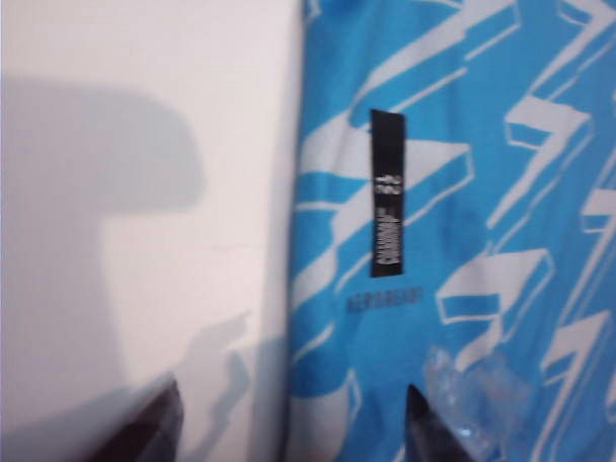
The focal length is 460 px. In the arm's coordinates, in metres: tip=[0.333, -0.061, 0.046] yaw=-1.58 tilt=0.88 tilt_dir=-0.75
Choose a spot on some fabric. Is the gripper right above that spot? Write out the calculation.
Fabric: pixel (514, 76)
Spot straight below the gripper: (226, 377)
Offset right in the image ≈ 0.128 m
Offset up in the image ≈ 0.113 m
Image right, in the arm's axes = (cos(yaw), sin(yaw)) = (cos(-1.58), sin(-1.58)) = (-0.009, -1.000)
Image up, in the arm's axes = (-sin(yaw), cos(yaw)) = (1.000, -0.009)
Move = offset right · image right + offset up · image up = 0.128 · (-0.009, -1.000) + 0.113 · (1.000, -0.009) = (0.112, -0.129) m
Target = tip + move = (0.333, -0.061) + (0.112, -0.129) = (0.445, -0.190) m
Distance to move = √(0.112² + (-0.129)²) = 0.171 m
Lined up (within 0.02 m)? 0.171 ≥ 0.02, so no
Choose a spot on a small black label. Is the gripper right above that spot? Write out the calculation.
Small black label: pixel (388, 125)
Spot straight below the gripper: (226, 377)
Offset right in the image ≈ 0.051 m
Offset up in the image ≈ 0.075 m
Image right, in the arm's axes = (cos(yaw), sin(yaw)) = (cos(-1.58), sin(-1.58)) = (-0.009, -1.000)
Image up, in the arm's axes = (-sin(yaw), cos(yaw)) = (1.000, -0.009)
Move = offset right · image right + offset up · image up = 0.051 · (-0.009, -1.000) + 0.075 · (1.000, -0.009) = (0.075, -0.052) m
Target = tip + move = (0.333, -0.061) + (0.075, -0.052) = (0.408, -0.113) m
Distance to move = √(0.075² + (-0.052)²) = 0.091 m
Lined up (within 0.02 m)? 0.091 ≥ 0.02, so no
